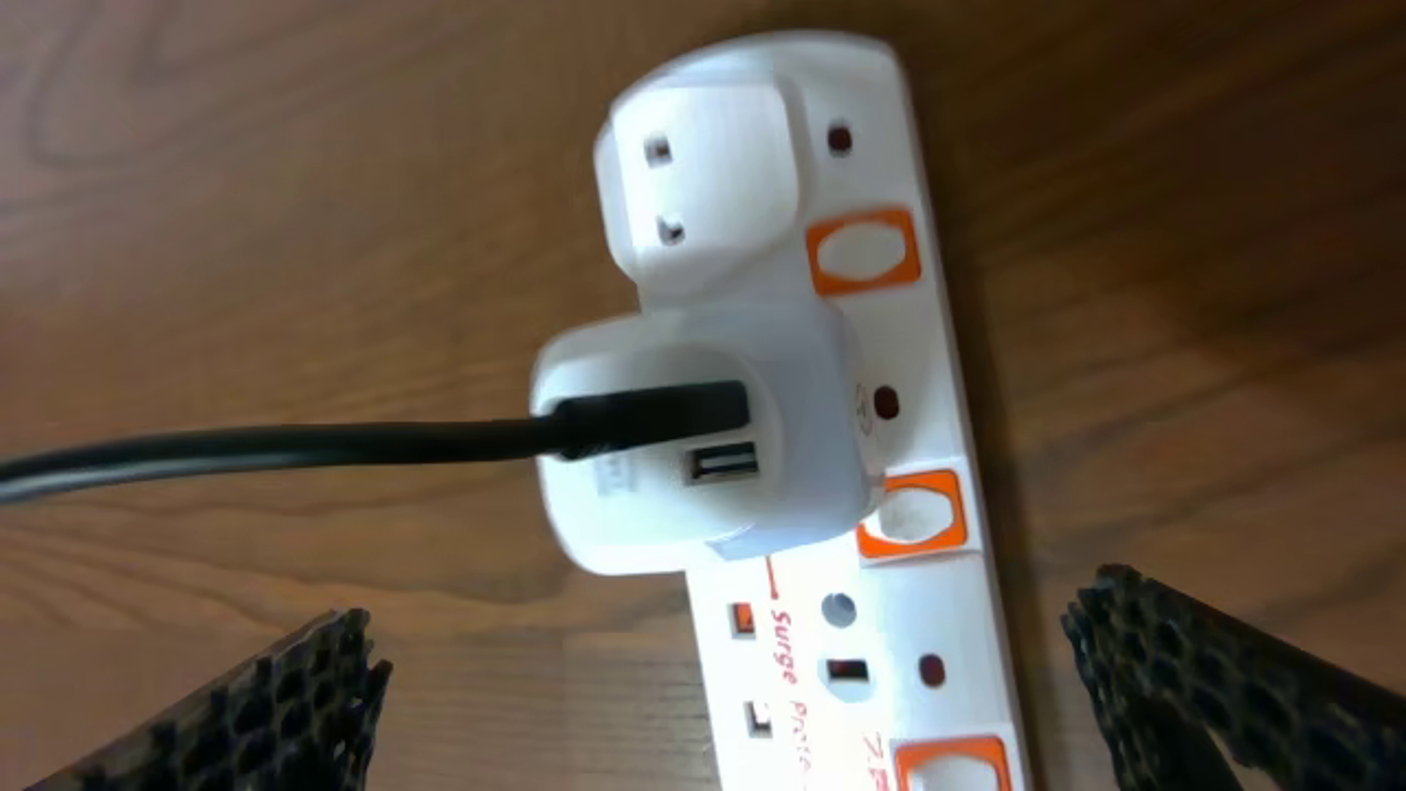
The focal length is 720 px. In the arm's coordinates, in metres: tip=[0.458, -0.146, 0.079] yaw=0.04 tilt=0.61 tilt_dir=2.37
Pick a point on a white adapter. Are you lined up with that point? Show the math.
White adapter: at (759, 491)
Where the gripper would land if it went straight down: (826, 557)
Error right in the image ≈ -0.001 m
Error up in the image ≈ 0.019 m
Image right, in the arm's axes = (cos(yaw), sin(yaw)) = (cos(0.04), sin(0.04)) = (0.999, 0.040)
Image up, in the arm's axes = (-sin(yaw), cos(yaw)) = (-0.040, 0.999)
Move = error right × image right + error up × image up = -0.001 × (0.999, 0.040) + 0.019 × (-0.040, 0.999) = (-0.002, 0.019) m
Goal = tip + move = (0.458, -0.146) + (-0.002, 0.019) = (0.456, -0.127) m
Distance to move = √((-0.002)² + 0.019²) = 0.019 m
Lined up (within 0.02 m)? 0.019 < 0.02, so yes
